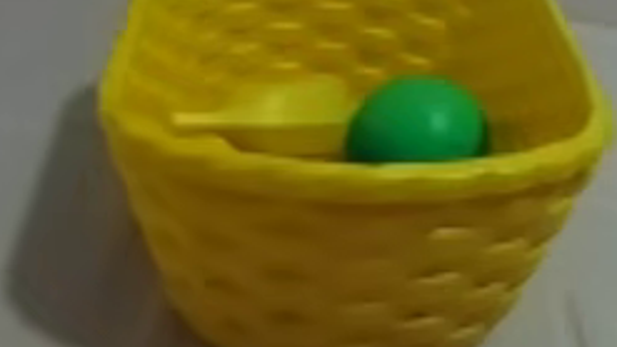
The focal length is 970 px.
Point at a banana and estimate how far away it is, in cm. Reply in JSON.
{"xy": [271, 111], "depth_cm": 51.1}
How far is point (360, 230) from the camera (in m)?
0.313
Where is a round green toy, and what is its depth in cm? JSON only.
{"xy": [418, 118], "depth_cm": 43.3}
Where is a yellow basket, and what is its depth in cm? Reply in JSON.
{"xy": [338, 278], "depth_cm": 33.1}
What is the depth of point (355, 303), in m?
0.341
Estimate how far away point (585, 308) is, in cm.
42.3
